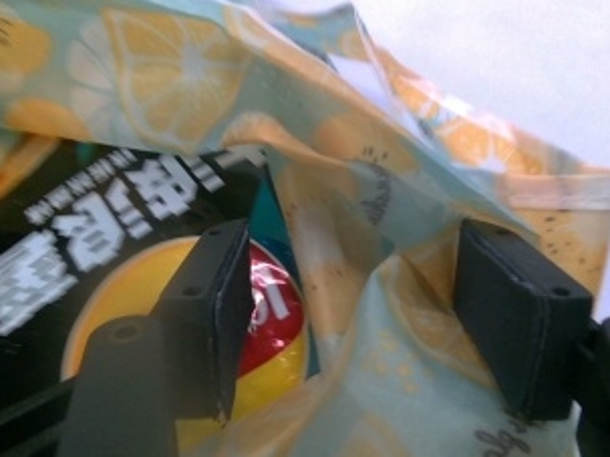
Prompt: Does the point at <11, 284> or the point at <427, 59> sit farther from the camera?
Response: the point at <427, 59>

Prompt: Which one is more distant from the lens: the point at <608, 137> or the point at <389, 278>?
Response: the point at <608, 137>

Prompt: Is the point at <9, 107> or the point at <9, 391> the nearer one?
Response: the point at <9, 391>

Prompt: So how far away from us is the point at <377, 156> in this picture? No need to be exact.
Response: approximately 9 cm

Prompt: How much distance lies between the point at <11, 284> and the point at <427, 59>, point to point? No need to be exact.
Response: approximately 25 cm

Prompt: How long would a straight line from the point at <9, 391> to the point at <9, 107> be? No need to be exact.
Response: approximately 8 cm

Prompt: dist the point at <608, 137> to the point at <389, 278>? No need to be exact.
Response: approximately 19 cm

